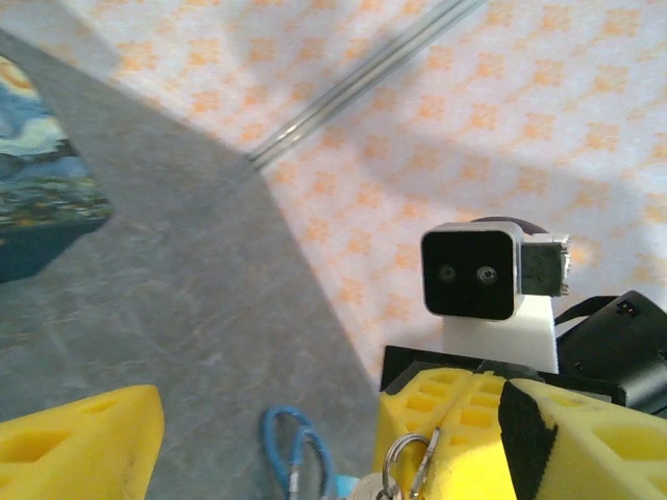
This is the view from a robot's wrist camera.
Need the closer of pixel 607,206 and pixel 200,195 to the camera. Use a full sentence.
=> In the comparison between pixel 607,206 and pixel 200,195, the closer to the camera is pixel 200,195.
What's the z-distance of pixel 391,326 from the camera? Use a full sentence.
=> Pixel 391,326 appears at a camera distance of 751 mm.
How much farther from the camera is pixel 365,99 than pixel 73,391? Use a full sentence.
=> Pixel 365,99 is more remote from the camera than pixel 73,391 by 548 mm.
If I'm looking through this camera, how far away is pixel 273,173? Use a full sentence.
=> Pixel 273,173 is at a depth of 872 mm.
